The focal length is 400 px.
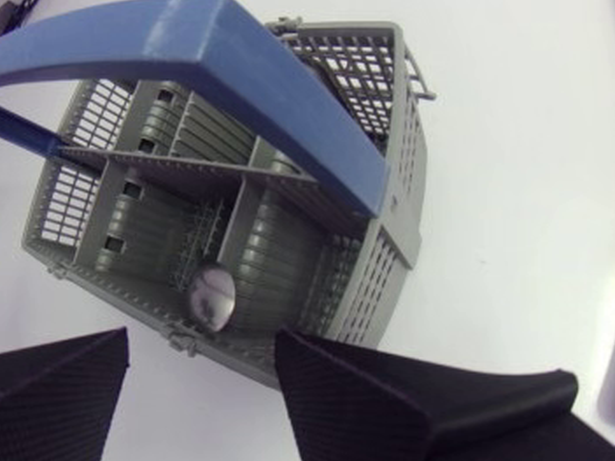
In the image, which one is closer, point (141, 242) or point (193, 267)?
point (141, 242)

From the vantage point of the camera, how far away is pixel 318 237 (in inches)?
9.07

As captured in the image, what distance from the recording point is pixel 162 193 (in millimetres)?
245

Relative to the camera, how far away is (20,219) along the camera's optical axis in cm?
43.7

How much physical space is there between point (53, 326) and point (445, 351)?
0.380m

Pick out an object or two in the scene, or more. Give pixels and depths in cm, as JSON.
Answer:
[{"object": "arched blue handle", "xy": [219, 41], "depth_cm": 6.2}]

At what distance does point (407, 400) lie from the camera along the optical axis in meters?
0.057

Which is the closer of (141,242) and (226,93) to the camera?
(226,93)

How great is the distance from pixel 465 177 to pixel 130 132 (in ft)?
0.692

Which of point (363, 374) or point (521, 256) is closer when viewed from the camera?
point (363, 374)

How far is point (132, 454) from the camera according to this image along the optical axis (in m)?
0.279

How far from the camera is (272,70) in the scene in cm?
7.3

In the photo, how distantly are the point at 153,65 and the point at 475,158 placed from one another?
8.86 inches

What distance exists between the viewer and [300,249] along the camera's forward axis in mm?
212

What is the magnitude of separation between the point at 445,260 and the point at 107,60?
0.215 metres

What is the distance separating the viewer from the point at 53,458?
56 mm

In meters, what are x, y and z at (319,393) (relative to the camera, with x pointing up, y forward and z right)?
(-0.039, 0.091, 0.004)

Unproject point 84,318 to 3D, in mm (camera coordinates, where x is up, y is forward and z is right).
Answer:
(-88, 340, -214)
